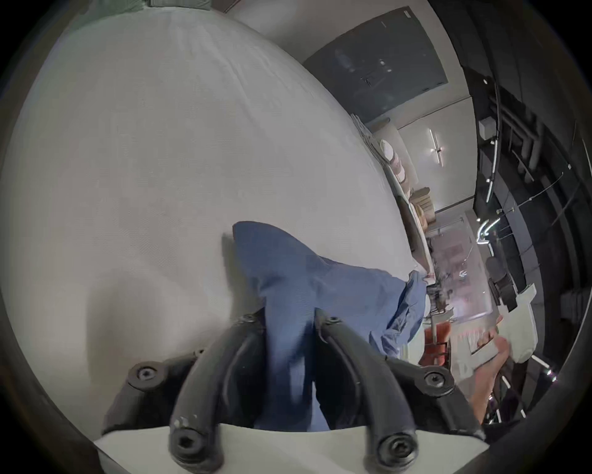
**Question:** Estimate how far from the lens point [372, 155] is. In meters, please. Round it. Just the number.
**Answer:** 0.9

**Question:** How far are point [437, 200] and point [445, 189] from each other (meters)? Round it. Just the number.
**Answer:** 0.5

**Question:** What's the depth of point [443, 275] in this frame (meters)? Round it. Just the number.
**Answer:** 5.5

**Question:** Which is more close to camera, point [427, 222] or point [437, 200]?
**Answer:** point [437, 200]

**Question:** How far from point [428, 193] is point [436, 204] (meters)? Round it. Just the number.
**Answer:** 1.0

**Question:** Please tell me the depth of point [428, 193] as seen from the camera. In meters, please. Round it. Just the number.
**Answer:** 3.6

